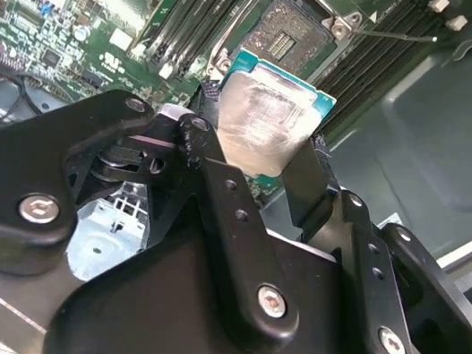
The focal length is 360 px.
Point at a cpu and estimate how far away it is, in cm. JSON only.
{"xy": [265, 120], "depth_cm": 14.3}
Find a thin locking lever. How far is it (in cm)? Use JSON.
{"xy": [398, 34], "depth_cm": 25.1}
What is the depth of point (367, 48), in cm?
25.8
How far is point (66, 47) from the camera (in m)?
0.26
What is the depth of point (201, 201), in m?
0.08
